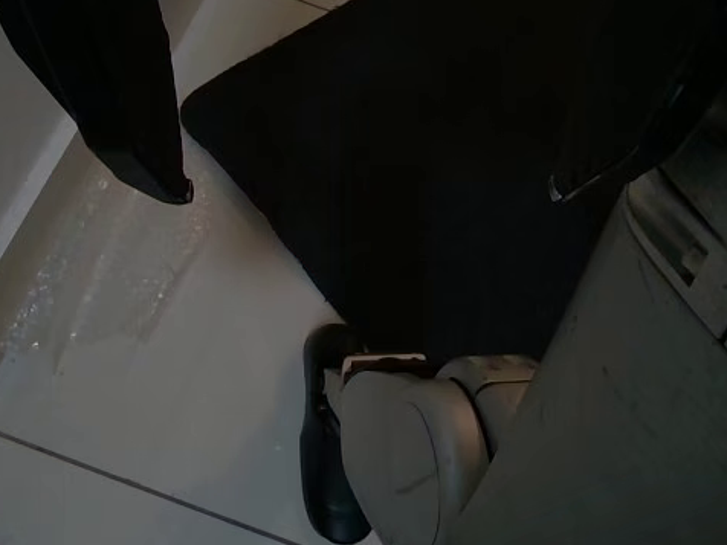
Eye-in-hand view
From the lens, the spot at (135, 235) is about 60.1 cm away.
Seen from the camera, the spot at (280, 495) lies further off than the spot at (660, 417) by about 43.8 cm.
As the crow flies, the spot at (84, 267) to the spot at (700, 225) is 57.9 cm.
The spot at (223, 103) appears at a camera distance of 66.3 cm.
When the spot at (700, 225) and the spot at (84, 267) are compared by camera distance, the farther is the spot at (84, 267).
